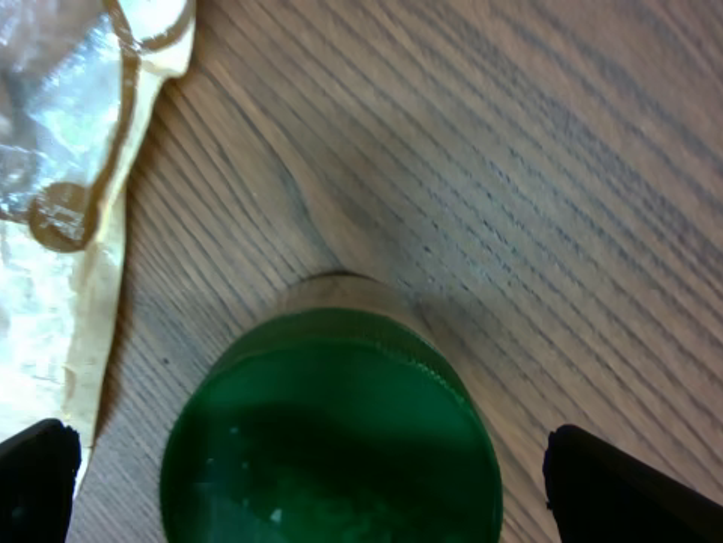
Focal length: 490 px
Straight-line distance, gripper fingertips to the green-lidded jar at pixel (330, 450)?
0.3 in
